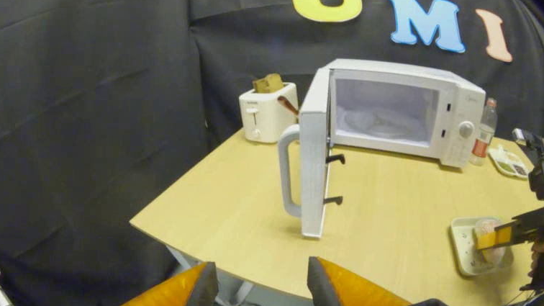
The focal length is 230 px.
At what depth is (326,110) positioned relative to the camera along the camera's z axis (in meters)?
0.278

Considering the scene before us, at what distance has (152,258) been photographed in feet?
2.912

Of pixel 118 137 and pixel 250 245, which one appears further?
pixel 118 137

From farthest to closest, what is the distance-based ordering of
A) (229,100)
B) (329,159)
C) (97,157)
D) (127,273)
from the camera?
(229,100) > (127,273) > (97,157) > (329,159)

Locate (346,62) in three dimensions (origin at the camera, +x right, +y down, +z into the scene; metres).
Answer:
(0.255, -0.350, 0.694)

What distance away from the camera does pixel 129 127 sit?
757 millimetres

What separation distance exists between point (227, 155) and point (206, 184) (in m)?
0.167

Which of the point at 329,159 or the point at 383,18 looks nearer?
the point at 329,159

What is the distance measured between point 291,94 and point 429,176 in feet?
1.821

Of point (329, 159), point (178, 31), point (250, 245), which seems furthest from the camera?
point (178, 31)

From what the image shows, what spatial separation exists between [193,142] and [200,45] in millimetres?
573

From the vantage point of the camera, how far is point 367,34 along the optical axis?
2.737 feet

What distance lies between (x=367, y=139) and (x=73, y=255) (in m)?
1.114

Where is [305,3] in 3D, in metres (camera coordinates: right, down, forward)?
(0.162, -0.761, 0.808)

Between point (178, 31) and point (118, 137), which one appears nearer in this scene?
point (118, 137)

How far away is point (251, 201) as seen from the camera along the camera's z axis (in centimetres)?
51.8

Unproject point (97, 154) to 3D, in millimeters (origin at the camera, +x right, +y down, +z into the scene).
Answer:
(-612, -5, 638)

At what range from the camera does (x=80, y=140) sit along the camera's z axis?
57.0 centimetres

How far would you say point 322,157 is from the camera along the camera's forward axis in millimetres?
310

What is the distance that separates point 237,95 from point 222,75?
0.455 ft

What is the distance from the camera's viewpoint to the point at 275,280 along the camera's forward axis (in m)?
0.329

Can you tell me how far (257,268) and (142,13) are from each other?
42.27 inches

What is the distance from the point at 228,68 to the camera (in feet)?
3.498
